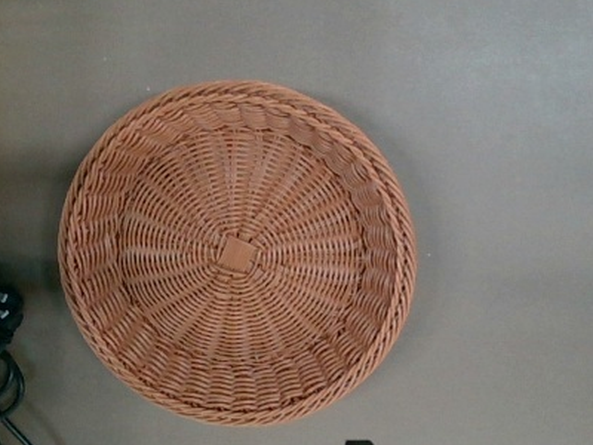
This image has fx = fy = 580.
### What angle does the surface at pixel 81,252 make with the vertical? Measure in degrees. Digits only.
38

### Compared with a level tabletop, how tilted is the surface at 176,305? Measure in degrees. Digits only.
1

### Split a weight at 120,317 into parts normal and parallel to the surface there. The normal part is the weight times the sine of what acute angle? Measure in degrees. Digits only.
35

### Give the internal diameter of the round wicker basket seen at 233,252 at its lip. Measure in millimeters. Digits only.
272

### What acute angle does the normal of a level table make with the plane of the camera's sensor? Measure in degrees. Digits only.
77

